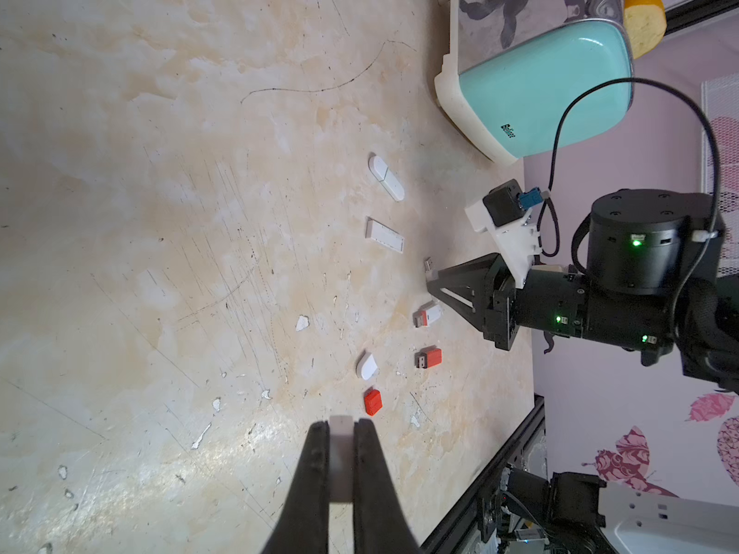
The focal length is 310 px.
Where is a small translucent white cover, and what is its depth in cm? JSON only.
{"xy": [342, 455], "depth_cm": 7.9}
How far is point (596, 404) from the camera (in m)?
0.701
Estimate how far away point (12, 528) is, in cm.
13.3
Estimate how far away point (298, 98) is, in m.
0.253
